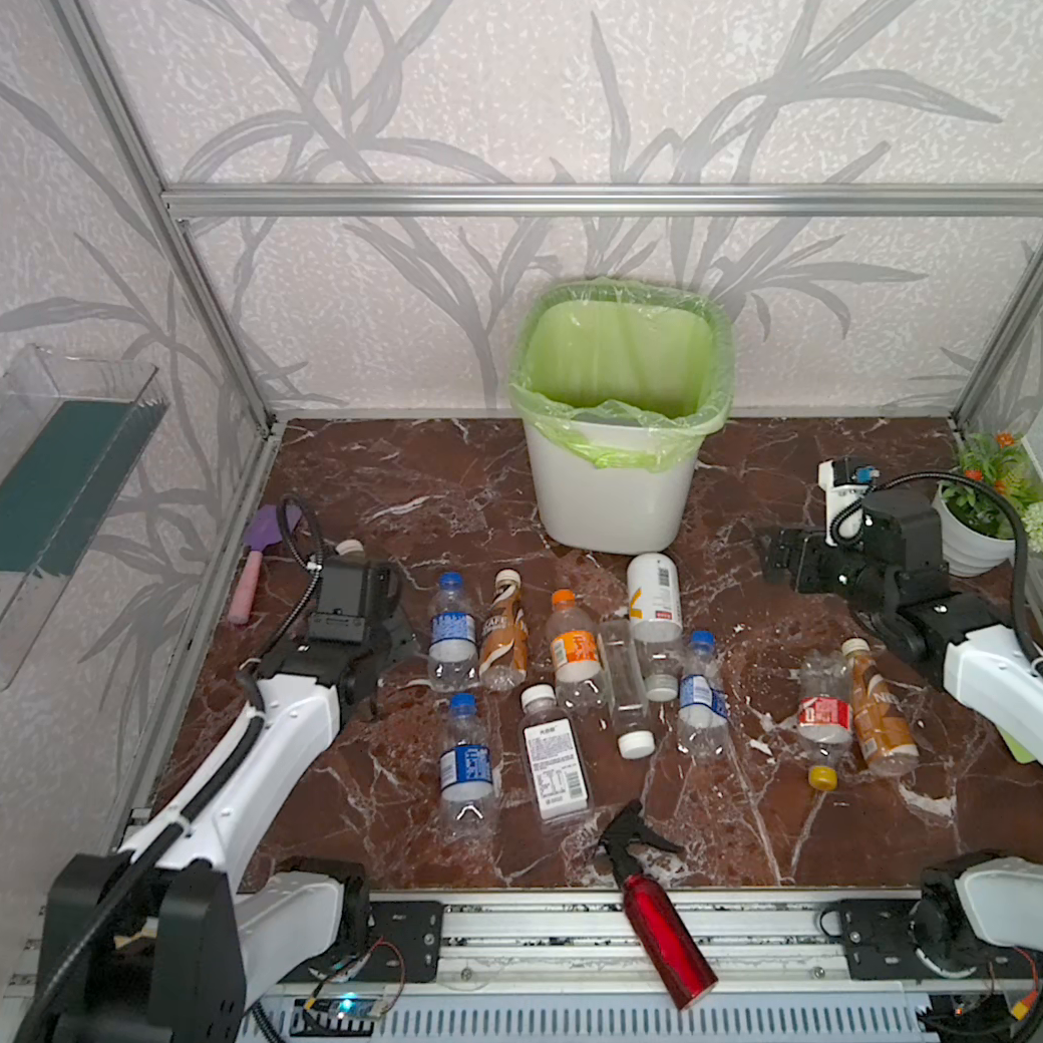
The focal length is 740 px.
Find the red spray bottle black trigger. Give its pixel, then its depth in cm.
(678, 962), 71.5 cm
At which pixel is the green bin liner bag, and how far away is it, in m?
(631, 375), 1.063 m
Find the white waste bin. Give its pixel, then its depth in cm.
(585, 501), 97.5 cm
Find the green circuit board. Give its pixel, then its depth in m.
(359, 1010), 0.707 m
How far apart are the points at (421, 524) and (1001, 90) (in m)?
0.941
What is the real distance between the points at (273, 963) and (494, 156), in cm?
87.9
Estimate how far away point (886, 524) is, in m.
0.661
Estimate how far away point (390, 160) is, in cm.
95.3
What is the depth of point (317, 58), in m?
0.860
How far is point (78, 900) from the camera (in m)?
0.404
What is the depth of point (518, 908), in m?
0.784
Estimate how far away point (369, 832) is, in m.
0.824
